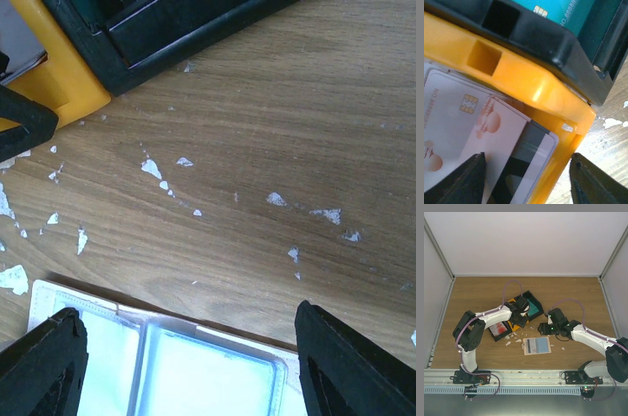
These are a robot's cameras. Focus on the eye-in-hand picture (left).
Ignoring sideways offset, the card holder seen at (172, 365) is ahead of the fingertips along the gripper's pointing direction by 42 mm.
Centering the claw on the card holder seen at (172, 365) means moving it 9 mm to the left and 68 mm down.
